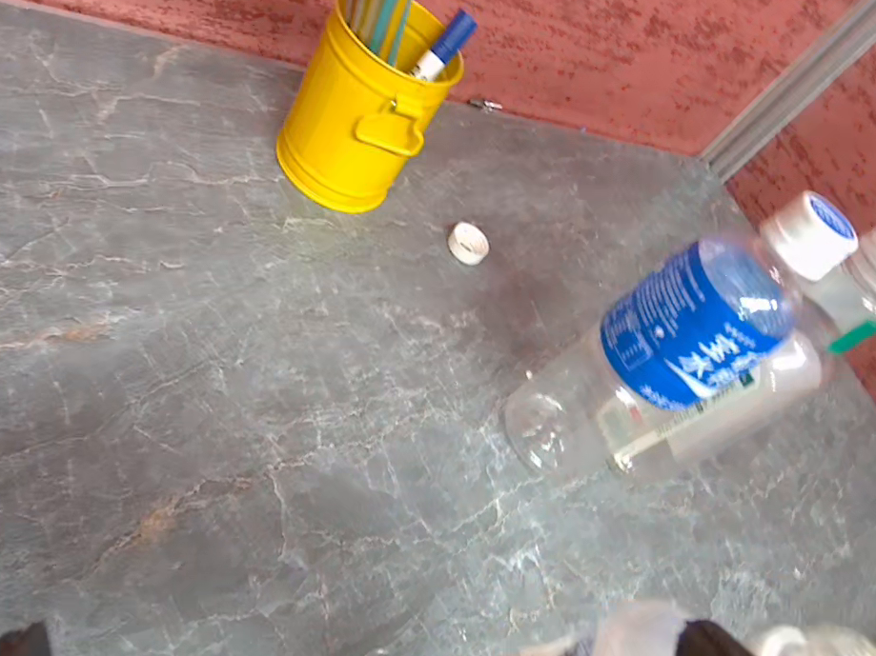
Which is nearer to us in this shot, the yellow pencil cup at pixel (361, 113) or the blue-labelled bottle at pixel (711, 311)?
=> blue-labelled bottle
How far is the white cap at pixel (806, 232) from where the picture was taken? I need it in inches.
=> 11.1
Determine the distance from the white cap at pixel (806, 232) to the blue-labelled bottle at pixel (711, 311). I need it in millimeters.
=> 50
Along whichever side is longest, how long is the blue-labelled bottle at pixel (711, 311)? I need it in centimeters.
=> 21.1
